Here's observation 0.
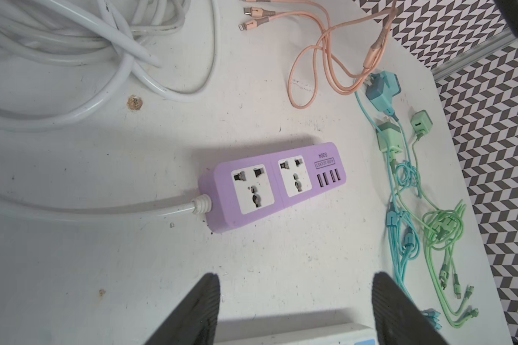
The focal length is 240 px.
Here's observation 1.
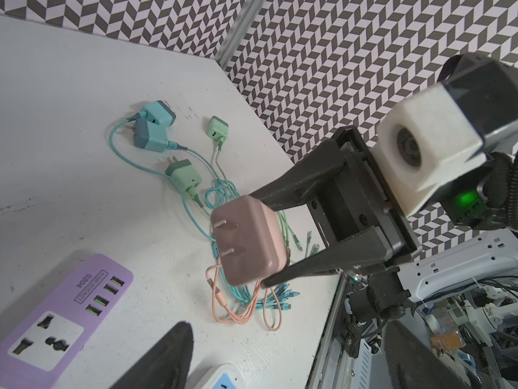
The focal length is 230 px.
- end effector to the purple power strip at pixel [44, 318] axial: 8.0 centimetres
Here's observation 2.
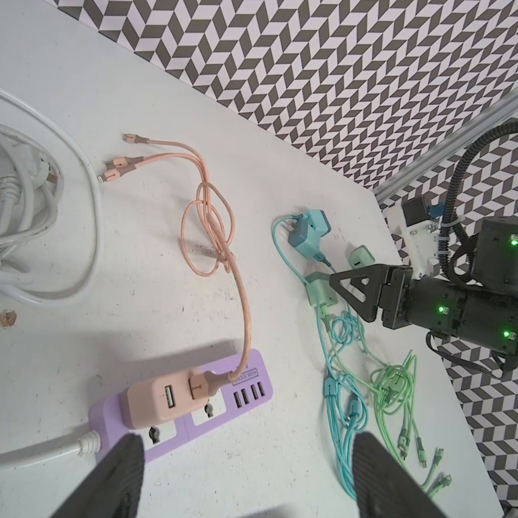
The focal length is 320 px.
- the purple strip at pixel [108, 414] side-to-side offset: Left: 9.0 centimetres
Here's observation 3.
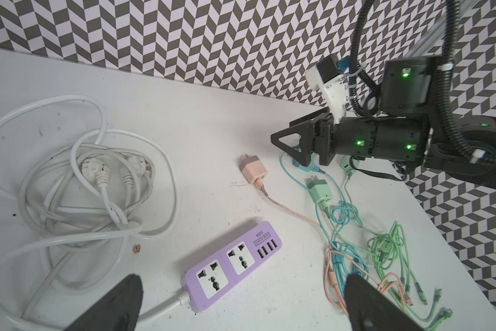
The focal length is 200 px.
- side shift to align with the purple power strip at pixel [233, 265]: Left: 0.6 centimetres
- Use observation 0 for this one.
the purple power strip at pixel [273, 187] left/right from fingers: Left: 1.3 centimetres
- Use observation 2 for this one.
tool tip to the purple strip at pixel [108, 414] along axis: 9.2 centimetres
